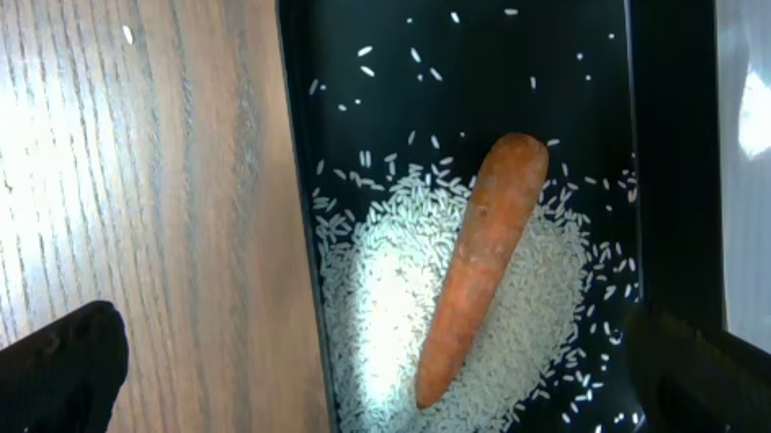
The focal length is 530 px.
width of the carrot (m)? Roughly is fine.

0.02

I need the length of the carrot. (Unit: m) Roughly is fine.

0.13

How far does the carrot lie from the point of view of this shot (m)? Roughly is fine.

0.23

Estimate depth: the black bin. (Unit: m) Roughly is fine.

0.22

